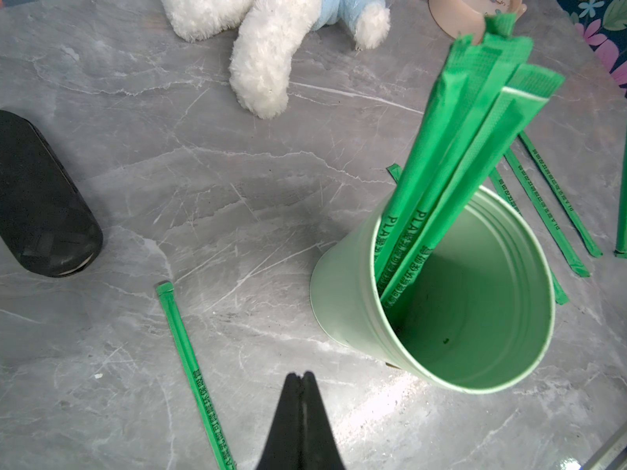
depth from camera for the single straw at 192,375
(Unit: centimetres) A rough figure will do.
Answer:
23
Please tell me the depth of the black oval case at 22,190 as seen from the camera. (Unit: centimetres) A rough figure will do.
Answer:
21
distance camera pixel 246,443
(Unit: centimetres) A rough figure will do.
Answer:
23
